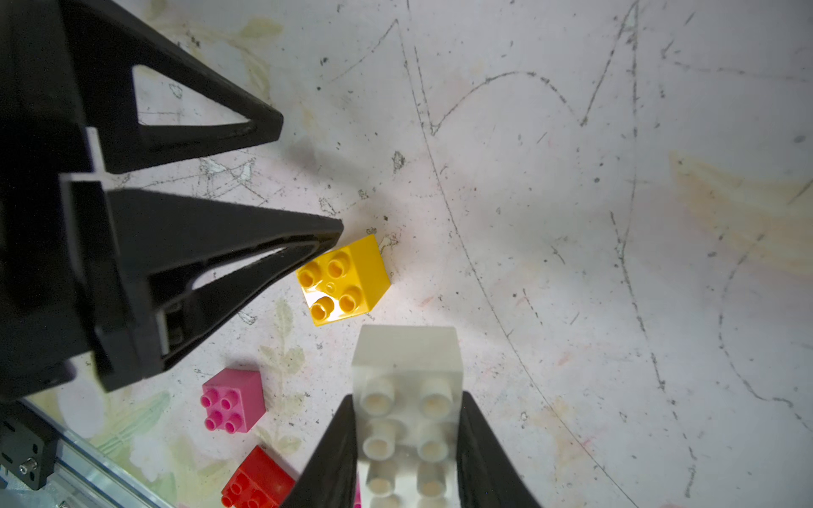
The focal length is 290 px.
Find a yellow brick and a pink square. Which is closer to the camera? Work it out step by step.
Yellow brick: at (343, 281), depth ≈ 13.7 cm
Pink square: at (233, 401), depth ≈ 18.8 cm
Compare the depths: 13.7 < 18.8
Closer to the camera: yellow brick
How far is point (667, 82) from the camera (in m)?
0.126
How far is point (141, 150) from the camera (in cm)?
13.0
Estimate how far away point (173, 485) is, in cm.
25.0
